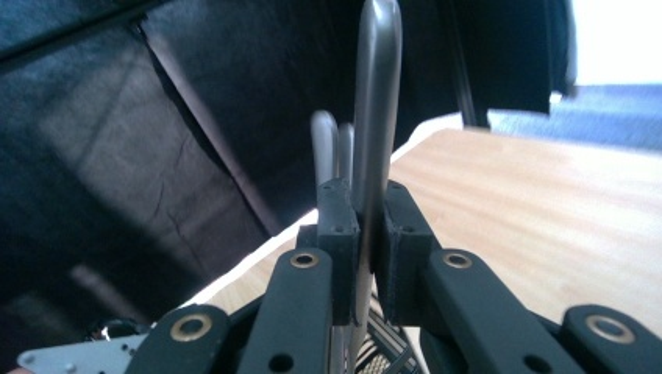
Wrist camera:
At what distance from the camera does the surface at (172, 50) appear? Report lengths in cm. 102.3cm.
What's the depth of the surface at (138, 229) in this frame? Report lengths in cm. 109.7cm.
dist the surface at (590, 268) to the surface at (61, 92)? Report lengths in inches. 47.0in.
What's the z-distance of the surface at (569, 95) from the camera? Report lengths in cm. 169.1cm.
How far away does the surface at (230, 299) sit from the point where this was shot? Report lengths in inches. 17.8in.
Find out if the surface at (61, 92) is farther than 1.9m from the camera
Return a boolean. False
